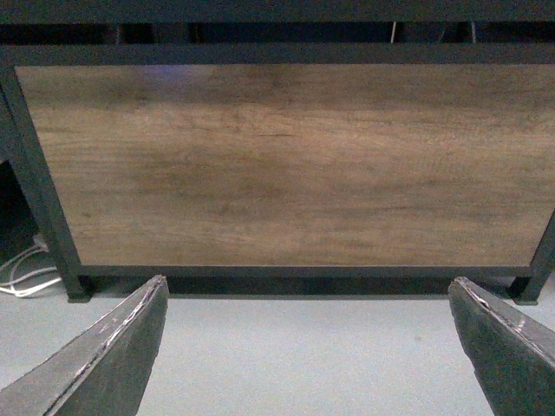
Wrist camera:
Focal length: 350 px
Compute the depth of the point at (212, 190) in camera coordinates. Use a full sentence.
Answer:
Seen from the camera, the point at (212, 190) lies at a depth of 60.1 cm.
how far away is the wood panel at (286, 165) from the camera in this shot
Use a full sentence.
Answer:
The depth of the wood panel at (286, 165) is 57.4 cm.
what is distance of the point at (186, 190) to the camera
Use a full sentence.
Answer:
The camera depth at the point at (186, 190) is 60.1 cm.
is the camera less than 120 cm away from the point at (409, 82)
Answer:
yes
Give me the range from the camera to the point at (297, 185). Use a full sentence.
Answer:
The point at (297, 185) is at a depth of 59.5 cm.
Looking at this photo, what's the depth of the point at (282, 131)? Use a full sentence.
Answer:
Measured from the camera, the point at (282, 131) is 54.3 cm away.
